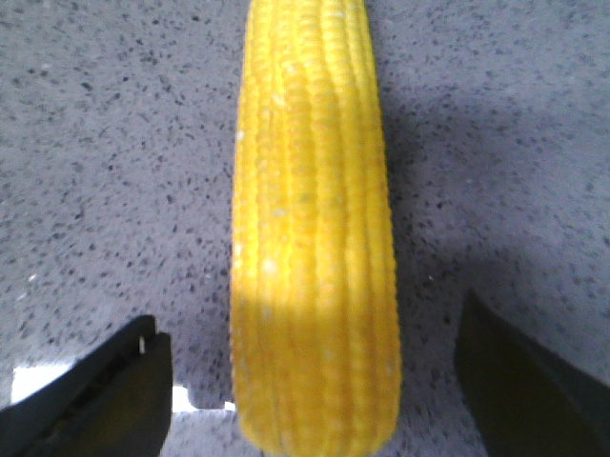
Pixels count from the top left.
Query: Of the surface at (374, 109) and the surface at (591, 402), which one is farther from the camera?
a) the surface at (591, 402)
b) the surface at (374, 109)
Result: b
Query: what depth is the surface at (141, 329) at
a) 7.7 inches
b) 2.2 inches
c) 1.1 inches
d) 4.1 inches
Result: d
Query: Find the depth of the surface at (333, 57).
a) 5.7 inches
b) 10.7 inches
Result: a
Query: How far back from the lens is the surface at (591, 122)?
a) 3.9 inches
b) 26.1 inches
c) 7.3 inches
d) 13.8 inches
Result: c
